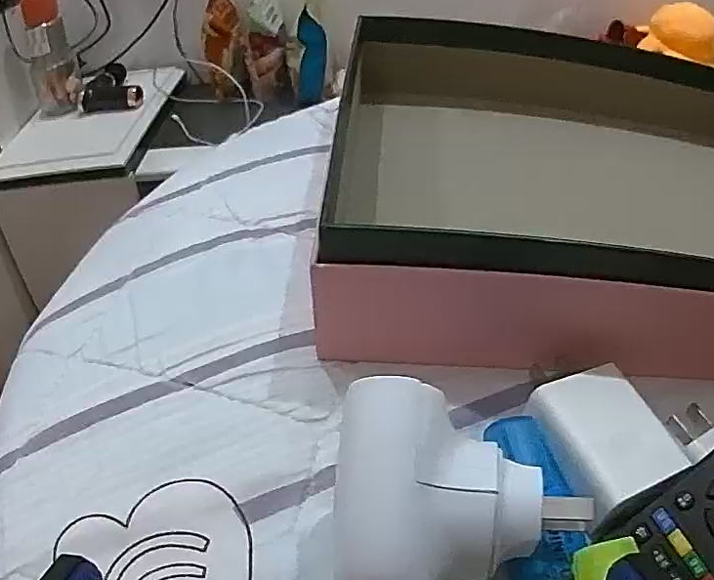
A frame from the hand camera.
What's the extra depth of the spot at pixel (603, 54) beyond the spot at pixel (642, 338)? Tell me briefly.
Estimated 0.153 m.
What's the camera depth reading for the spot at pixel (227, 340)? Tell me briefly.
It's about 0.230 m away.
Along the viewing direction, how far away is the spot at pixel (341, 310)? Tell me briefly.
Looks like 0.211 m.
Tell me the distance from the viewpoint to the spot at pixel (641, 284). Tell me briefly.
Roughly 0.193 m from the viewpoint.
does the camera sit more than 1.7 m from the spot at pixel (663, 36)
No.
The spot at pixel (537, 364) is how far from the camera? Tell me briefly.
The depth is 0.221 m.
